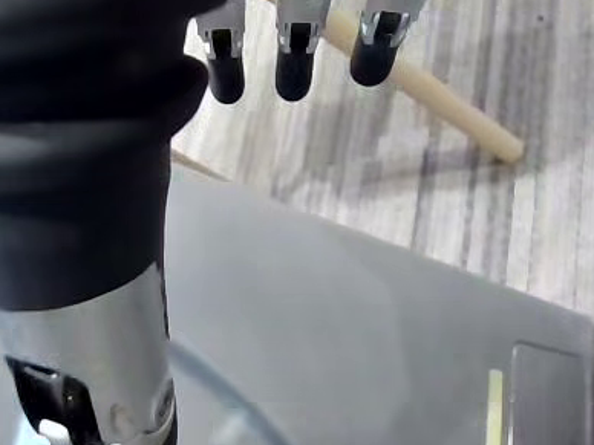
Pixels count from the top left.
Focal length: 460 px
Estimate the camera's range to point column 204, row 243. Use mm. 199
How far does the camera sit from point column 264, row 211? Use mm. 220
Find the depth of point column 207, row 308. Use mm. 194
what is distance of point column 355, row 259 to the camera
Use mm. 249
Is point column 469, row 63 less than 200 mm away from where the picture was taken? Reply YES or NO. NO.
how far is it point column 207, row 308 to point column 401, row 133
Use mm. 433
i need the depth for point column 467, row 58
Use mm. 523
